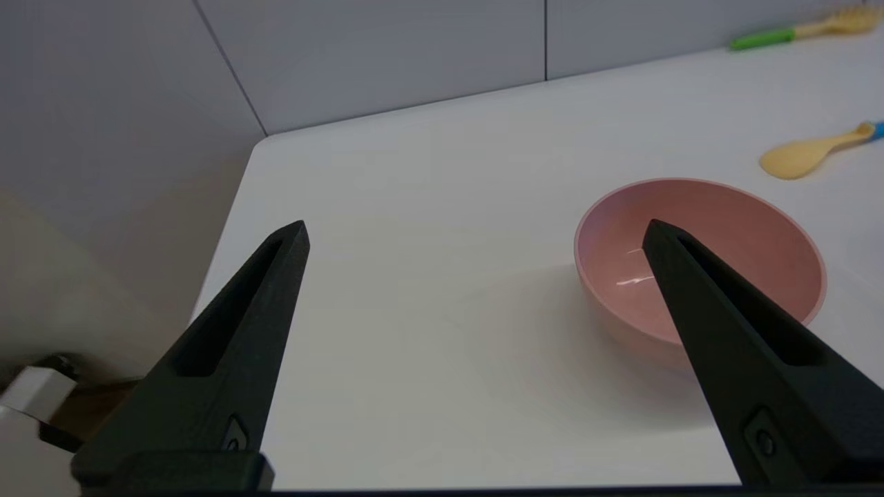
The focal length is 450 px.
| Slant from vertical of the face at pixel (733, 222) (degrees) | 14° |
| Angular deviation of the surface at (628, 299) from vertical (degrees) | 86° |
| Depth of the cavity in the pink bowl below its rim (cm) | 7.0 cm |
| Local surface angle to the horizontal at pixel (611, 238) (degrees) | 69° |
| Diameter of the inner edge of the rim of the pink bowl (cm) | 14.1 cm |
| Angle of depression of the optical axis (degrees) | 46° |
